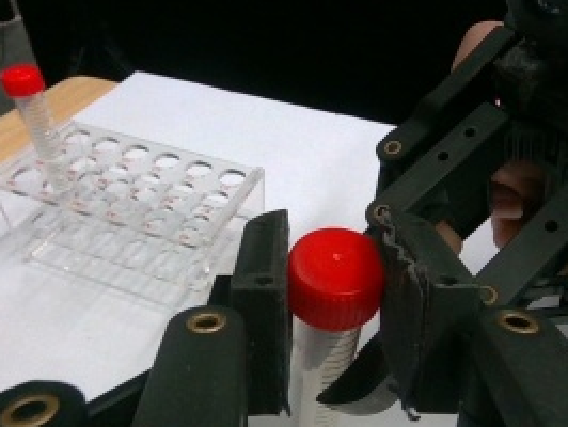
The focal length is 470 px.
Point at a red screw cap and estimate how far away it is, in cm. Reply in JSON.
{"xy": [336, 282], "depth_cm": 8.3}
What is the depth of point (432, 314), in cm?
7.3
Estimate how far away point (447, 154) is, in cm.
14.0
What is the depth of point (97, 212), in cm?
27.0
